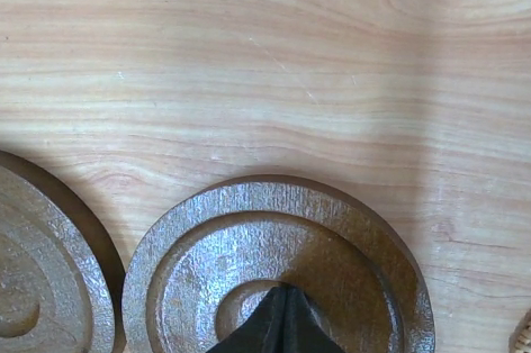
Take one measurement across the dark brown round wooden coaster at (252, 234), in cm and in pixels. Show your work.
Actual size: about 9.9 cm
Edges: (129, 272), (420, 275)
Size in the image = sqrt((420 - 129)^2 + (275 - 272)^2) = 291 px
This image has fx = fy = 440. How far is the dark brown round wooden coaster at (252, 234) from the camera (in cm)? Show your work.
Distance from the camera = focal length * actual size / size in the image = 440 * 9.9 / 291 = 15.0 cm
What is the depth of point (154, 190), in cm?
15.0
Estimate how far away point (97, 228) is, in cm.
15.6
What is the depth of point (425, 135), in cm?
12.9
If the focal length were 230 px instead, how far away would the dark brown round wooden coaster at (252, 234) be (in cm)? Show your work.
Distance from the camera = focal length * actual size / size in the image = 230 * 9.9 / 291 = 7.8 cm
